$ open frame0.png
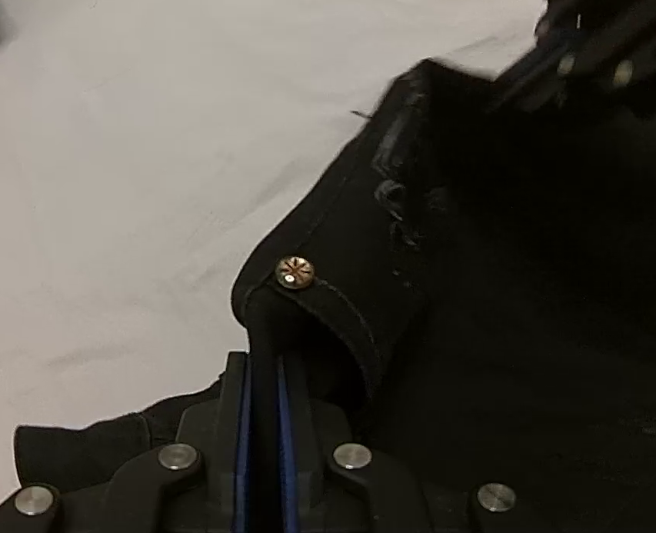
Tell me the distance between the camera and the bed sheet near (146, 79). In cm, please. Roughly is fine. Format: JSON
{"answer_cm": 36}

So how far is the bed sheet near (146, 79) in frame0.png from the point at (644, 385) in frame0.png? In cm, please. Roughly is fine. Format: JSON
{"answer_cm": 41}

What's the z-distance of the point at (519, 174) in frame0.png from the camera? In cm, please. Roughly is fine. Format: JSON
{"answer_cm": 21}

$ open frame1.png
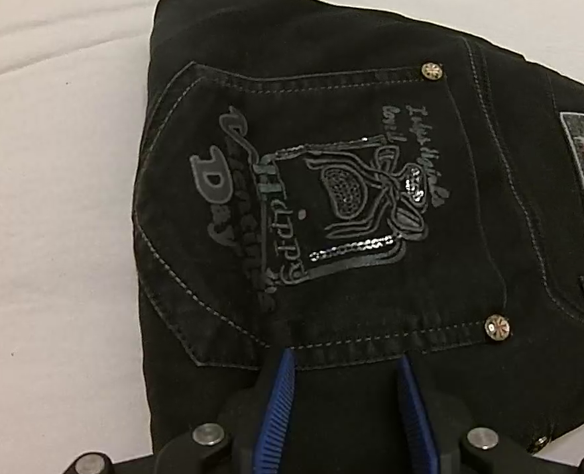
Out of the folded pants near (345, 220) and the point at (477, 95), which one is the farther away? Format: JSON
{"answer": "point at (477, 95)"}

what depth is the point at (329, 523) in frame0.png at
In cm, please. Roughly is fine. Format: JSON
{"answer_cm": 7}

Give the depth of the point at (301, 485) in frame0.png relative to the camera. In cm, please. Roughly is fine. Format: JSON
{"answer_cm": 8}

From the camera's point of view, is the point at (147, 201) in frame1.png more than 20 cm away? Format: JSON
{"answer": false}

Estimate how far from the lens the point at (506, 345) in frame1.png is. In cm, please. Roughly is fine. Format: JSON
{"answer_cm": 13}

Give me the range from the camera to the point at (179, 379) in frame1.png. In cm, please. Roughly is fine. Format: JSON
{"answer_cm": 11}

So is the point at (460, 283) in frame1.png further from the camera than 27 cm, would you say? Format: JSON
{"answer": false}

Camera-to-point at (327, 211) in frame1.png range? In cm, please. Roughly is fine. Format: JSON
{"answer_cm": 14}

